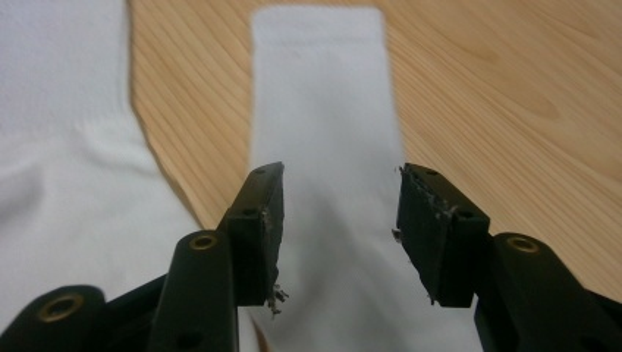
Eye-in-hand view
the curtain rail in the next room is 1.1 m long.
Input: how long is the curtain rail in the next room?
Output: 1.1 m
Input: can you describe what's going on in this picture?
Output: a black two-jaw gripper is held over a light wood-grain surface. between its jaws there's a white piece of fabric that looks like a sock, and more white fabric lies on the left.
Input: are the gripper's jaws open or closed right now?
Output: they're open, with a clear gap between them.
Input: What depth would a depth sensor at the camera report for the white cloth strip near (323, 110)? In centimetres, please. No need to be exact. Leave out the unit.
Output: 16
